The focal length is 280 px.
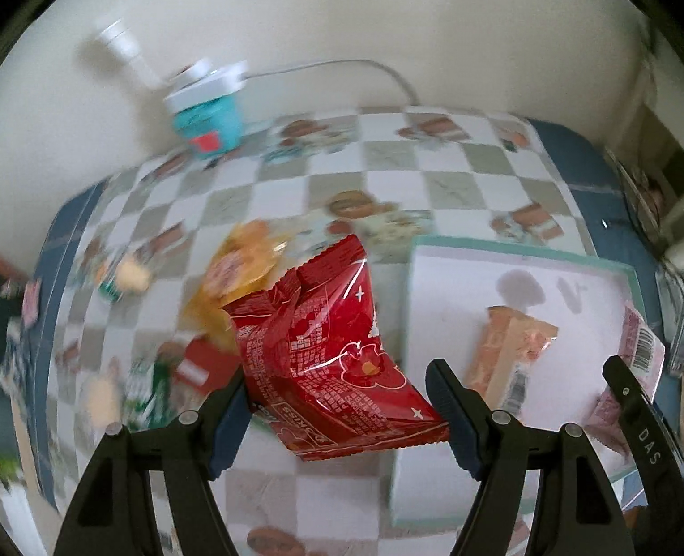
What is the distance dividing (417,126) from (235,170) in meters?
0.255

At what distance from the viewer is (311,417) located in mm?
80

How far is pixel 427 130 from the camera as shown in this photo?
32.5cm

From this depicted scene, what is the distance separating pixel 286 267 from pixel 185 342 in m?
0.126

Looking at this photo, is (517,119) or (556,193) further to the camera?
(517,119)

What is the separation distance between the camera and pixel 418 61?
29.2 cm

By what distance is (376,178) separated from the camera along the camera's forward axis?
29.4 cm

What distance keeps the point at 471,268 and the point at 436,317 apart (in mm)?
60

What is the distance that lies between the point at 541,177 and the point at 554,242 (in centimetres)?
10.7

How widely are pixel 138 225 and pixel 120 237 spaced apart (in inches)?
1.61

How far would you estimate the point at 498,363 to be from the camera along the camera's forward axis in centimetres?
16.5

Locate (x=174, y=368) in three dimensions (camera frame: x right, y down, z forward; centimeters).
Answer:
(-16.5, 8.6, 22.3)

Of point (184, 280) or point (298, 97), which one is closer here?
point (184, 280)

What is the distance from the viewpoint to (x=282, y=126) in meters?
0.362

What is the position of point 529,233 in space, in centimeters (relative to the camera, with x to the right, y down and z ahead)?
(20.2, -5.0, 24.4)

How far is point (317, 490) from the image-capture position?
0.169 m

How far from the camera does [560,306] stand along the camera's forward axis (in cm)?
20.7

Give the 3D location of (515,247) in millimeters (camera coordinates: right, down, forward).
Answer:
(157, -29, 213)

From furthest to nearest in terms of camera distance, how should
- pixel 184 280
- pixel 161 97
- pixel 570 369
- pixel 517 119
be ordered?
pixel 517 119
pixel 161 97
pixel 184 280
pixel 570 369

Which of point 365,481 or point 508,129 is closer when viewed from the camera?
point 365,481

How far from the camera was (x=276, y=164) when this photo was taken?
1.060ft

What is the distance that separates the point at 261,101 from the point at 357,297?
1.319 feet

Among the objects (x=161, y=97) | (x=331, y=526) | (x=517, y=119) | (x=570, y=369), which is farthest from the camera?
(x=517, y=119)
